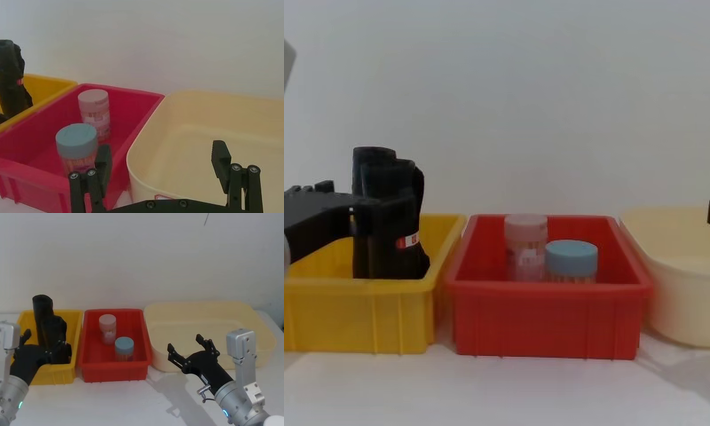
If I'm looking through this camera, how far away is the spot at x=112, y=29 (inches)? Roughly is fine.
Approximately 20 in

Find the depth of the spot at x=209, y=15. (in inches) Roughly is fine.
Approximately 17 in

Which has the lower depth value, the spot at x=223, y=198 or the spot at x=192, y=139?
The spot at x=223, y=198

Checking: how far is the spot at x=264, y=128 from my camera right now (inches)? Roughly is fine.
Approximately 16 in

